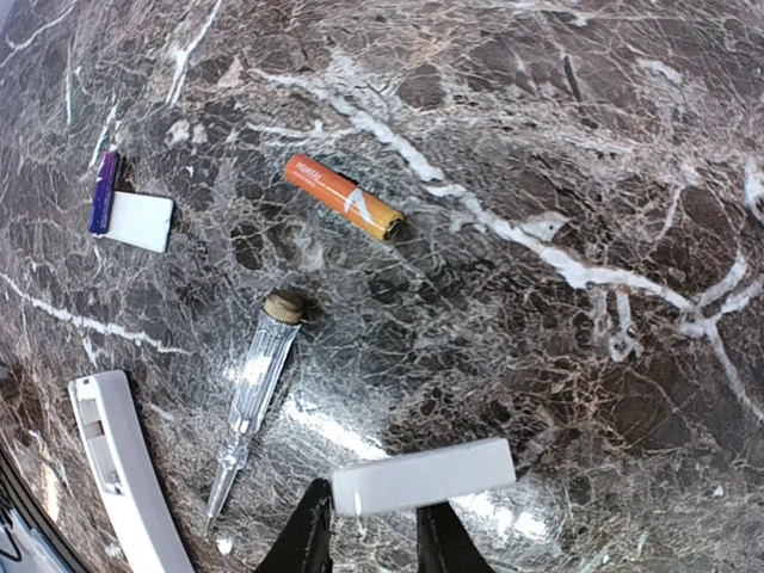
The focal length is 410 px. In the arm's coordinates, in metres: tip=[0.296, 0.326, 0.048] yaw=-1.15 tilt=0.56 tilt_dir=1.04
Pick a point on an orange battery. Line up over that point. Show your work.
Orange battery: at (330, 188)
Where the gripper would land: (409, 445)
Gap right in the picture ≈ -0.023 m
Gap up in the picture ≈ 0.083 m
Picture right, in the arm's axes = (cos(yaw), sin(yaw)) = (cos(-1.15), sin(-1.15)) = (0.408, -0.913)
Picture up, in the arm's axes = (-sin(yaw), cos(yaw)) = (0.913, 0.408)
Move = gap right * picture right + gap up * picture up = -0.023 * (0.408, -0.913) + 0.083 * (0.913, 0.408) = (0.066, 0.055) m
Goal = tip + move = (0.296, 0.326) + (0.066, 0.055) = (0.362, 0.381) m
Length of the move = sqrt(0.066^2 + 0.055^2) = 0.086 m
Already lined up (within 0.02 m)? 0.086 >= 0.02, so no
